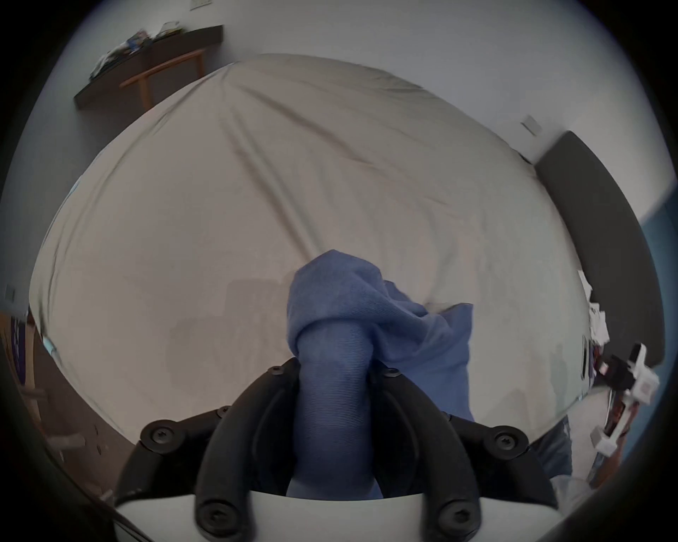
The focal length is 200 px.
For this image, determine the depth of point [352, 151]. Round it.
I'd say 0.30 metres.

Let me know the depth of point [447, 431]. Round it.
Looks like 0.04 metres.

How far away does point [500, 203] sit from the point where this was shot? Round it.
It's roughly 0.38 metres from the lens.

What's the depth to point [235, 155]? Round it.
Maybe 0.24 metres.

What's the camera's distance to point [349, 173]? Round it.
0.27 metres.

